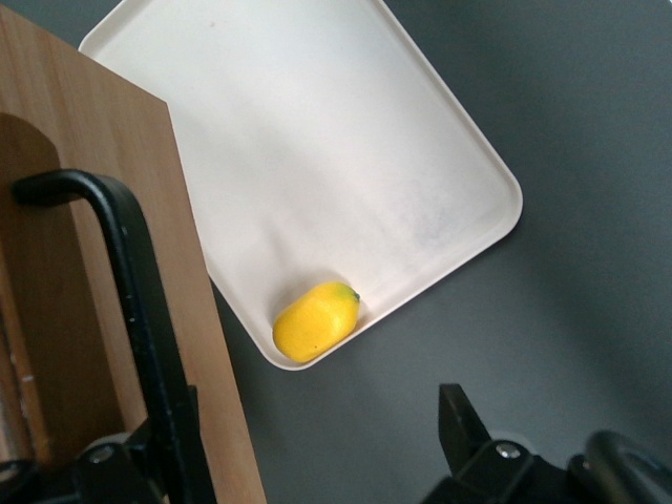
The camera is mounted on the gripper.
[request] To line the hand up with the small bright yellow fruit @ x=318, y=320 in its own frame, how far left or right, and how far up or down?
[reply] 0.9 cm left, 2.4 cm down
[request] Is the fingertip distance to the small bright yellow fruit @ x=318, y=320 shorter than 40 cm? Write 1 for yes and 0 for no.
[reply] 1
